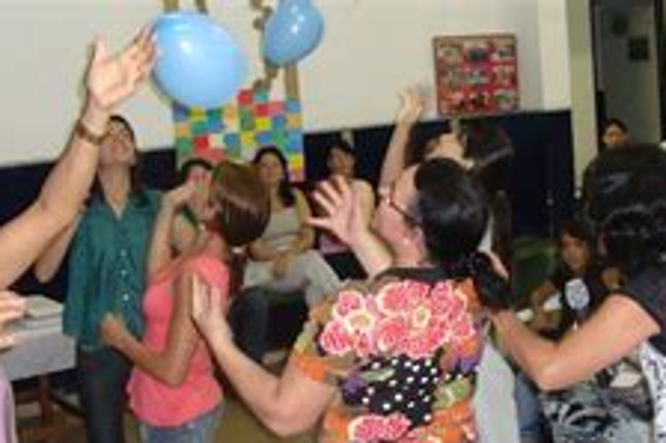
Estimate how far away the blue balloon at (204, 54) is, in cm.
335.2
